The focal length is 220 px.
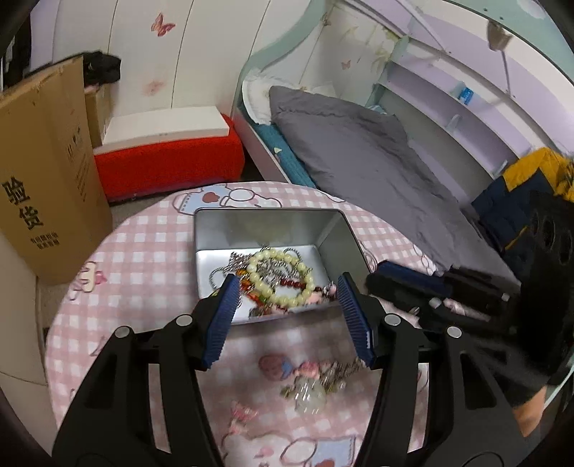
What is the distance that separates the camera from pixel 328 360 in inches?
7.12

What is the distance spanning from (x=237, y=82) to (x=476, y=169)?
159.7cm

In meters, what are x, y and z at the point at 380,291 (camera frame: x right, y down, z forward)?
(0.060, 0.045, 0.130)

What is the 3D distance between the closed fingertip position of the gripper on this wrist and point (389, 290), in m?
0.065

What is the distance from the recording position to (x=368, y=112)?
125.7cm

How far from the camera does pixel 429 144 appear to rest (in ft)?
4.381

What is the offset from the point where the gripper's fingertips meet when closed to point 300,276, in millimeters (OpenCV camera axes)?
(13, 22, 99)

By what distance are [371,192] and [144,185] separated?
39.95 inches

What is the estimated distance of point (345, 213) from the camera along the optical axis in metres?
0.331

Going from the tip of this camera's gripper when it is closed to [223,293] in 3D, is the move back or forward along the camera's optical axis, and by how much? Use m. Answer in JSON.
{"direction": "back", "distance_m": 0.035}

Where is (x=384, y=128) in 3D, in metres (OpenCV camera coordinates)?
(0.628, -0.612, 1.278)

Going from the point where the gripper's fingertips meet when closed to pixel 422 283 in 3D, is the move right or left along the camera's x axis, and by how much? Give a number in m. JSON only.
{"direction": "right", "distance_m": 0.090}

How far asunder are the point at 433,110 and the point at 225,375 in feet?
5.791

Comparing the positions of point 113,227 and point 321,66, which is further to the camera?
point 321,66

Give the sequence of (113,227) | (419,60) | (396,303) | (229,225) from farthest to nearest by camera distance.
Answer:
1. (419,60)
2. (113,227)
3. (229,225)
4. (396,303)

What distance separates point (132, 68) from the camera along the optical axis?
27.15 inches

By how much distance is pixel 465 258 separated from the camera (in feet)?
2.343

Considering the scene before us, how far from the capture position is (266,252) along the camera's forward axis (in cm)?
22.6

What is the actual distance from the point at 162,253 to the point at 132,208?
3.314ft

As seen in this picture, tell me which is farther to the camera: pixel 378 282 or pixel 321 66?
pixel 321 66

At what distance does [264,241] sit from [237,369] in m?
0.130

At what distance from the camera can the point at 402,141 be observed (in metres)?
1.357

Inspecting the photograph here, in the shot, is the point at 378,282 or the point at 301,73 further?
the point at 301,73

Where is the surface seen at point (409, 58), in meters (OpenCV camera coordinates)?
(0.966, -1.308, 1.213)

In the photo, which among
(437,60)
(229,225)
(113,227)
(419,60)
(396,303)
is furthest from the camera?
(419,60)

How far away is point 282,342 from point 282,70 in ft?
4.591

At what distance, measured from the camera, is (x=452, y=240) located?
0.758 meters
